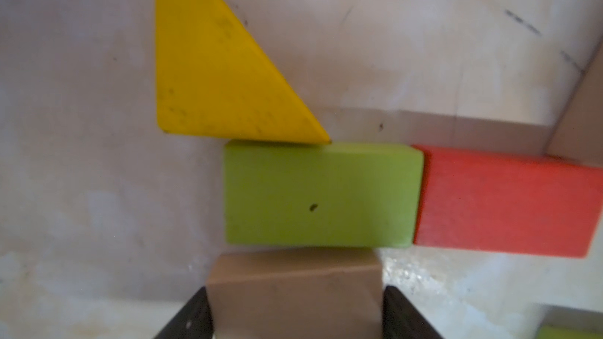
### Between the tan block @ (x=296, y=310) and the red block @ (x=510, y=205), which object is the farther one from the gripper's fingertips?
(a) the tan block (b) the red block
b

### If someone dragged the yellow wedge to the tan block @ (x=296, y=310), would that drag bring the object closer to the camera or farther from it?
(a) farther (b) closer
a

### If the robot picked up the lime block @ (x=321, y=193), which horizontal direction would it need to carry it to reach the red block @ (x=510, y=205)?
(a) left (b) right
b

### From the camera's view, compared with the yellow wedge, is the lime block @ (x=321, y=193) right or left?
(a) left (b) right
b

